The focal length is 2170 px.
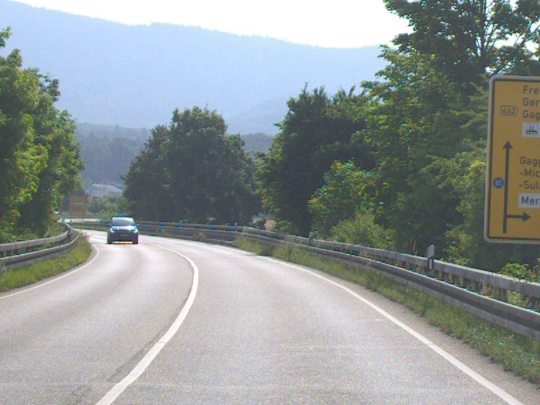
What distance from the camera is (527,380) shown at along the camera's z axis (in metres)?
22.1

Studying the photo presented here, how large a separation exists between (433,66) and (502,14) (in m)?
11.4

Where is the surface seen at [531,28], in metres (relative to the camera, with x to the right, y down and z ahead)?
(6.81, -4.50, 56.44)

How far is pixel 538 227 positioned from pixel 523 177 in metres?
0.95

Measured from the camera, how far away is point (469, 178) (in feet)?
147

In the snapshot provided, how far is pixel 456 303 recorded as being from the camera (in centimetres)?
3602

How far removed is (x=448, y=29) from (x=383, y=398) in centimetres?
3853

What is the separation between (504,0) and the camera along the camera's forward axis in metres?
57.8

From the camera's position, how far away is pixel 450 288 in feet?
126

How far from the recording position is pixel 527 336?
25233 mm

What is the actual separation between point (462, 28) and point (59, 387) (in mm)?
37232

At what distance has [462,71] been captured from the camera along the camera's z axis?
188ft

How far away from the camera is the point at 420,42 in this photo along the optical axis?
197ft

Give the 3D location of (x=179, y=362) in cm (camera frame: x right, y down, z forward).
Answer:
(-101, 178, 2442)

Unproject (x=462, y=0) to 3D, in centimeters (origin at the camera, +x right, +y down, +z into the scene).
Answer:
(508, -528, 5707)

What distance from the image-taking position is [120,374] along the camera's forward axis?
72.6 ft
